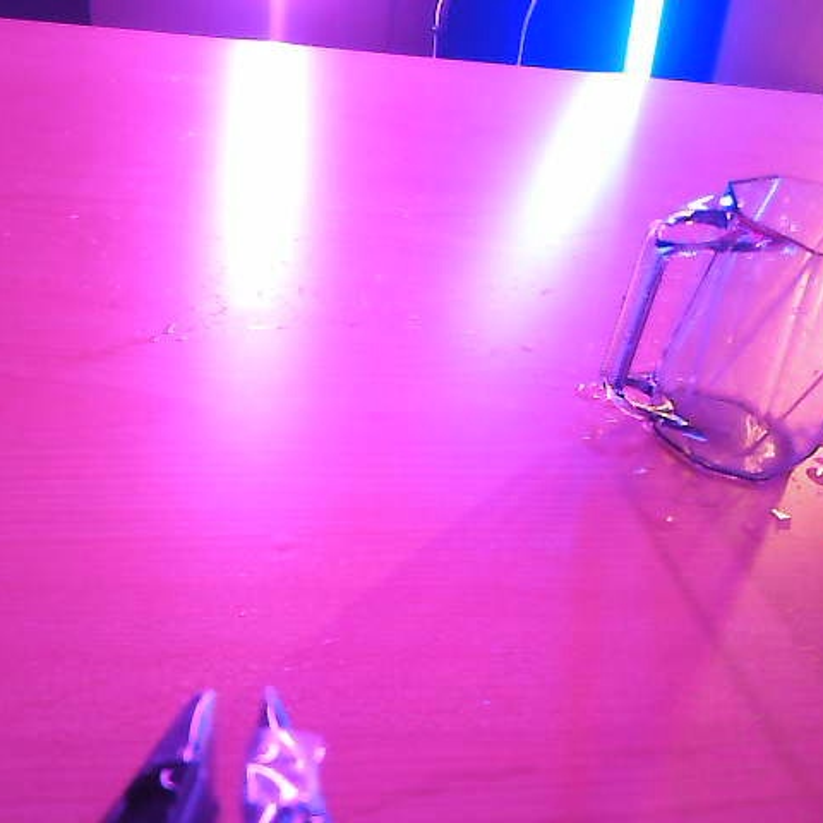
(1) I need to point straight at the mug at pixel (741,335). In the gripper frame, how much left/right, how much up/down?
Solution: Right 16.8cm; down 3.8cm.
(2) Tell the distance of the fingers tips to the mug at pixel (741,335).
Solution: 27.1cm.
